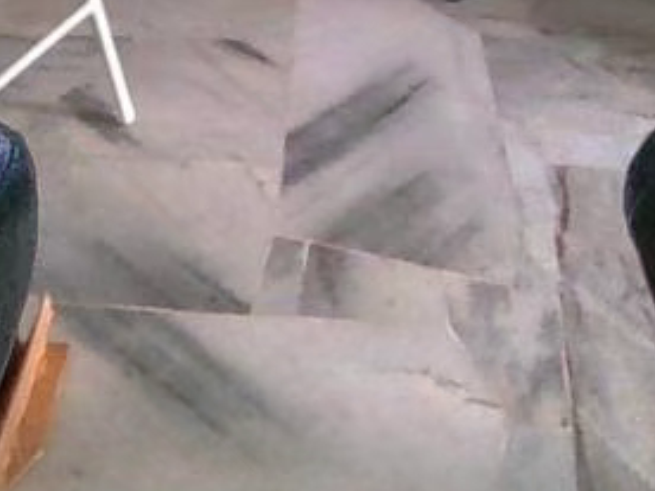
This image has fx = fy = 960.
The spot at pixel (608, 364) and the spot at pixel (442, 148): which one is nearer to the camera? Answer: The spot at pixel (608, 364)
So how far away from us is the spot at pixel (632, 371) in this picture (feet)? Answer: Roughly 3.6 feet
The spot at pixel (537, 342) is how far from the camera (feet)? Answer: Roughly 3.7 feet
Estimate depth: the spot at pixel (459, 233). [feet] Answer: Roughly 4.0 feet
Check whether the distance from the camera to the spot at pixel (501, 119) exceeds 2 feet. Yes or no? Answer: Yes
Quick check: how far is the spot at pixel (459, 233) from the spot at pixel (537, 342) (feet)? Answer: Roughly 0.6 feet
